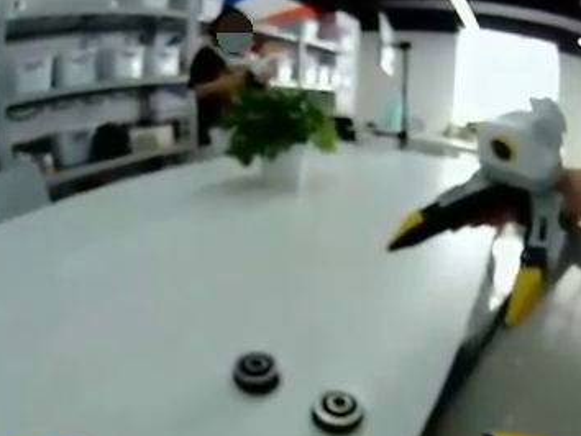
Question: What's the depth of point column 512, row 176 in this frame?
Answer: approximately 26 cm

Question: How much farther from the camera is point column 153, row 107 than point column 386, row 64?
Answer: approximately 73 cm

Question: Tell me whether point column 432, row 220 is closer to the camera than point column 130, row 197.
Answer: yep

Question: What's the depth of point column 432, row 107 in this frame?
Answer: approximately 469 cm

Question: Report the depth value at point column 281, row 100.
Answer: approximately 94 cm

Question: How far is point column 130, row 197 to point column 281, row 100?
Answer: approximately 52 cm

